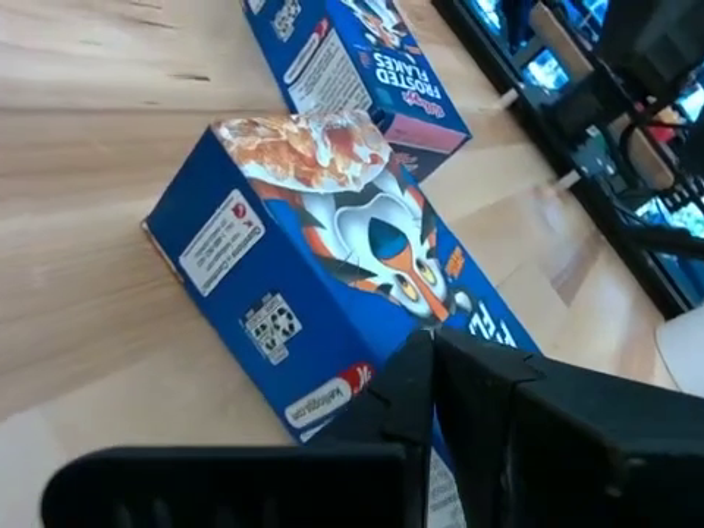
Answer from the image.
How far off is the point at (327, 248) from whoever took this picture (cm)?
approximately 12.4 centimetres
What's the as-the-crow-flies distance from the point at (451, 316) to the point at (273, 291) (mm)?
approximately 52 millimetres
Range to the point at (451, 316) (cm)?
approximately 13.9 centimetres
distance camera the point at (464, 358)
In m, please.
approximately 0.079 metres
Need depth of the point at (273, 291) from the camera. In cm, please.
approximately 13.1 centimetres
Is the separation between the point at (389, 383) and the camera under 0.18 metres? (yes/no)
yes
